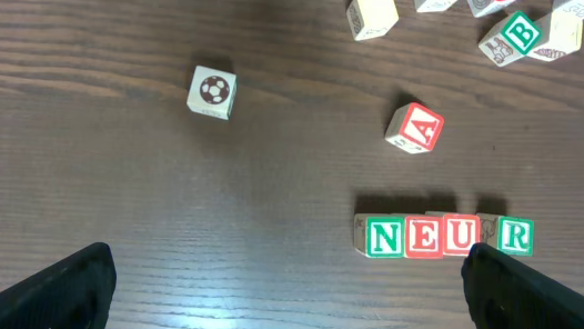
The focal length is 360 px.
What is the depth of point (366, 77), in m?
0.31
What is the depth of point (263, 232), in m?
0.28
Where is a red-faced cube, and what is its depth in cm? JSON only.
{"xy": [422, 226], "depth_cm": 27.1}
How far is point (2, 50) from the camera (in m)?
0.28
